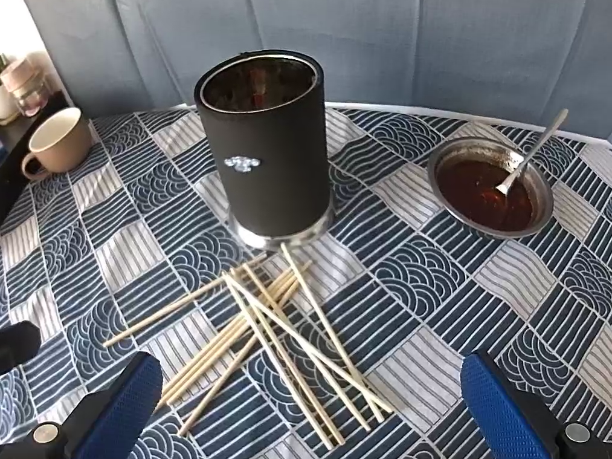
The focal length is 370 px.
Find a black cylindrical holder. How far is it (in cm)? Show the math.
Position in the image: (289, 207)
Edge pixels: (212, 153), (325, 145)
Size in pixels = √((325 - 212)² + (153 - 145)²) = 113 px
Real size ≈ 9.5 cm
Distance from the camera = focal length · real size / size in pixels = 370 · 9.5 / 113 = 31.1 cm
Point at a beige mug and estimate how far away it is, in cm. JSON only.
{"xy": [60, 144], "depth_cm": 42.9}
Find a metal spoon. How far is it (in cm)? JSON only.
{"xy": [504, 187], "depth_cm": 37.2}
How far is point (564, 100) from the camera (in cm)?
39.3
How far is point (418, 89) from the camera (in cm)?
44.6
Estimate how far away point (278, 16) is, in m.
0.387
